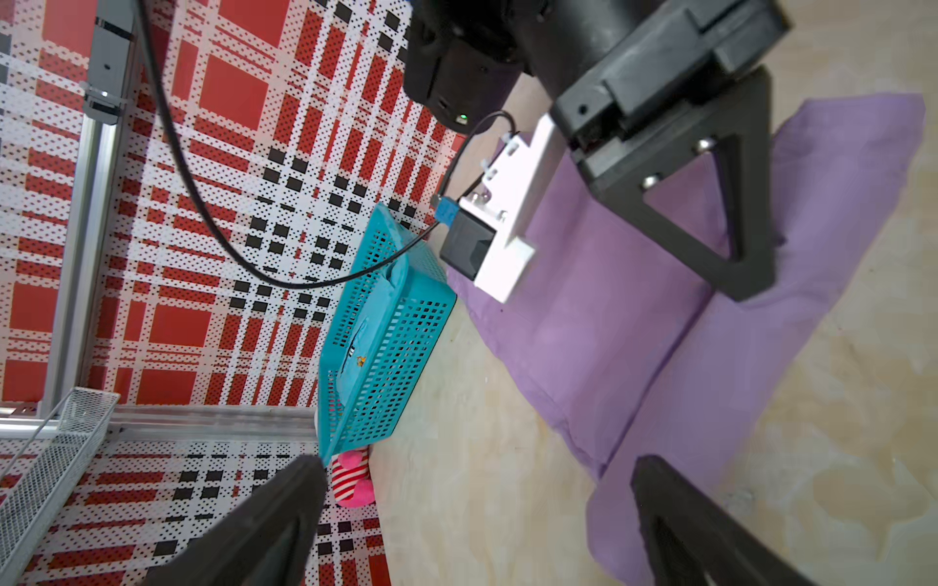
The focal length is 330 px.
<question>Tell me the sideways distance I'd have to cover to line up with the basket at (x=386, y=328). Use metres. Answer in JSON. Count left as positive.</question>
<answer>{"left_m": 0.110}</answer>
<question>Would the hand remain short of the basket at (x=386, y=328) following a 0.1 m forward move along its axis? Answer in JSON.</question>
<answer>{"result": true}</answer>
